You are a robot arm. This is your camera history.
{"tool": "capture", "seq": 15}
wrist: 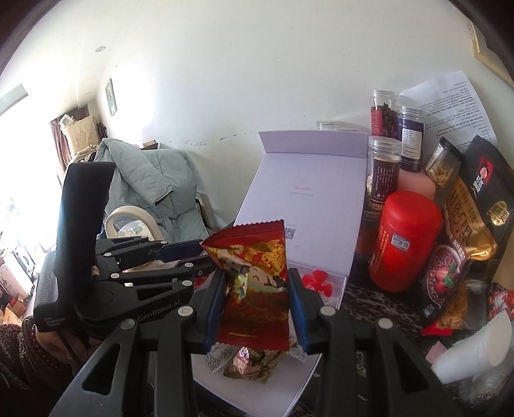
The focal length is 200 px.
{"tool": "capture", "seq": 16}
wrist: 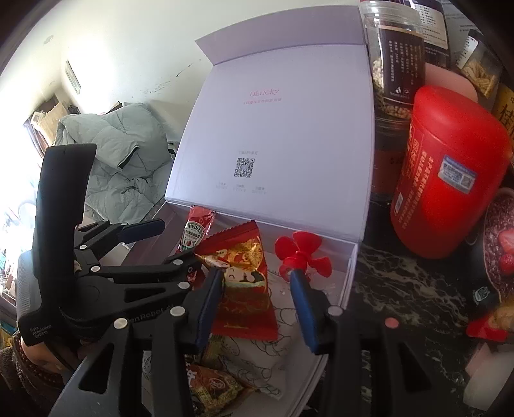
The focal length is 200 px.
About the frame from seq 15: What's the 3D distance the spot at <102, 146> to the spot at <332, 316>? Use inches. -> The distance of the spot at <102, 146> from the spot at <332, 316> is about 41.5 in.
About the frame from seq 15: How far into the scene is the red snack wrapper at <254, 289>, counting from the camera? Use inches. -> Looking through the camera, the red snack wrapper at <254, 289> is about 3.9 in away.
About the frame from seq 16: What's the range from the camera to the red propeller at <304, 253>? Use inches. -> The z-distance from the camera to the red propeller at <304, 253> is 6.1 in.
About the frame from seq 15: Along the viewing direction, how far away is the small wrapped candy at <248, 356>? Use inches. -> The distance between the lens and the small wrapped candy at <248, 356> is 7.1 in.
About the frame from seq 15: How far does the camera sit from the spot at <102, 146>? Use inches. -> Seen from the camera, the spot at <102, 146> lies at a depth of 26.7 in.
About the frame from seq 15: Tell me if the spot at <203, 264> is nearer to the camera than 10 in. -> Yep
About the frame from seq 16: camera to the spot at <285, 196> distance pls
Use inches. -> The camera sees the spot at <285, 196> at a depth of 6.2 in.
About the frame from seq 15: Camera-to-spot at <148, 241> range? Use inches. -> Measured from the camera, the spot at <148, 241> is 7.1 in away.
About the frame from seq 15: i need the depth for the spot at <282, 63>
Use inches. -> The distance between the lens and the spot at <282, 63> is 15.4 in.
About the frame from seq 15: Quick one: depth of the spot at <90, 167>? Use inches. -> The depth of the spot at <90, 167> is 2.8 in.
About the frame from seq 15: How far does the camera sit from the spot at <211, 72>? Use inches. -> The distance from the camera to the spot at <211, 72> comes out to 21.1 in.
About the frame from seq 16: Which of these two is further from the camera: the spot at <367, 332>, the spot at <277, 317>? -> Of the spot at <367, 332> and the spot at <277, 317>, the one farther from the camera is the spot at <277, 317>.
